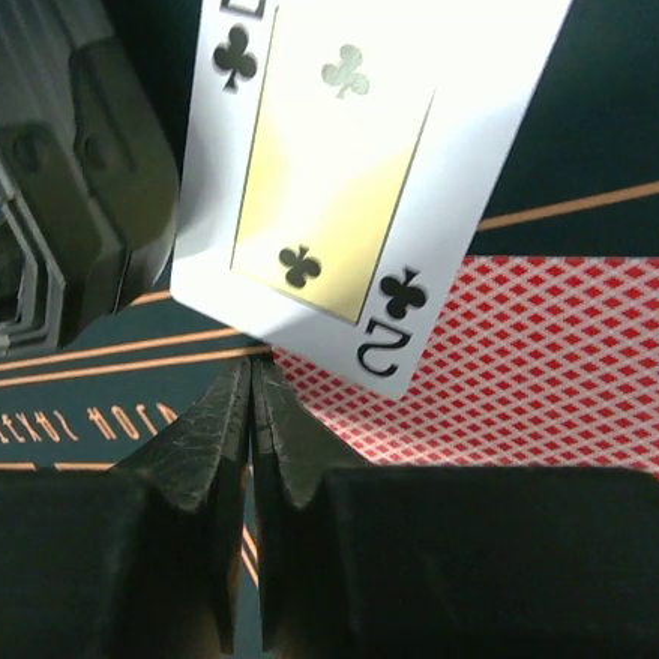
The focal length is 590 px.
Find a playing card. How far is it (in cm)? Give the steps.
Position in the image: (352, 89)
Edges: (197, 66), (492, 189)
Size in the image = √((492 - 197)² + (189 - 66)²) = 320 px
Actual size ≈ 6.3 cm
Distance from the camera = focal length × actual size / size in the image = 590 × 6.3 / 320 = 11.6 cm
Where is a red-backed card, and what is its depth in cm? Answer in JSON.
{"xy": [578, 362], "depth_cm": 11.2}
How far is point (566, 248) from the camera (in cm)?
10.4
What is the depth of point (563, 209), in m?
0.101
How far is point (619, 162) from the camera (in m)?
0.095
